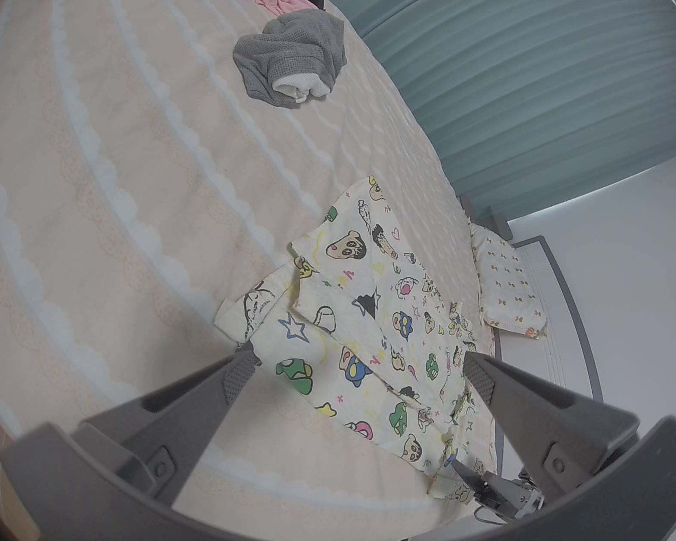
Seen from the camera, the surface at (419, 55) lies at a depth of 898 millimetres.
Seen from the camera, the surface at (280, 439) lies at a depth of 152 millimetres.
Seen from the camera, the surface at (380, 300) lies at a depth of 290 millimetres.
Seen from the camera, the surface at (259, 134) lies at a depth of 213 millimetres.
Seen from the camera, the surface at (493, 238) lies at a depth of 1114 millimetres.
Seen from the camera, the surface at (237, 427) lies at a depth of 133 millimetres.
